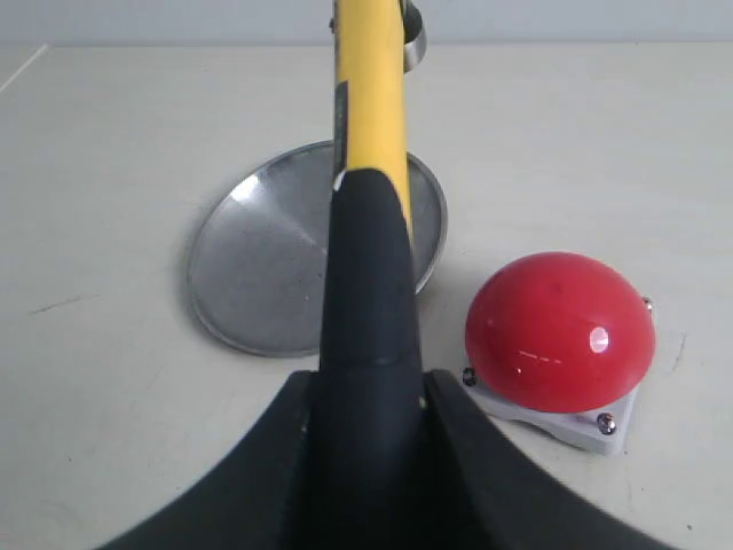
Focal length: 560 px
Input: Tell me the distance between the red button at column 559, row 332 and the spot at column 270, row 52.
[a] 11.8 in
[b] 19.6 in
Output: b
Input: I want the depth gap: how far behind the hammer at column 369, row 229 is the red button at column 559, row 332?
[a] 6.1 in
[b] 3.6 in
Output: a
Input: The plate at column 269, row 264 is how far from the camera?
[a] 17.0 in
[b] 27.8 in
[c] 45.3 in
Output: a
Input: What's the z-distance of the spot at column 192, row 224 from the camera?
[a] 19.5 in
[b] 28.8 in
Output: a
